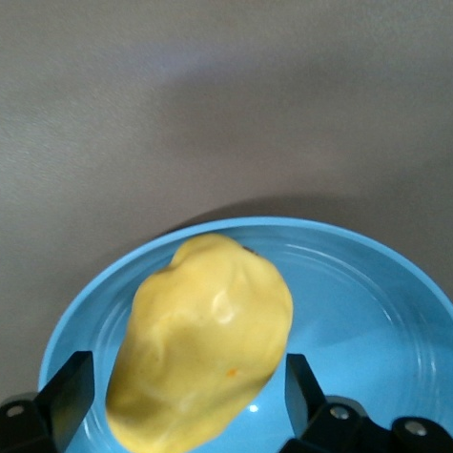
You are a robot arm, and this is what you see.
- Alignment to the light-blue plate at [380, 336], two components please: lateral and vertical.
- 3.5 inches to the right, then 0.3 inches up
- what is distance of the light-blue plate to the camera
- 6.8 inches
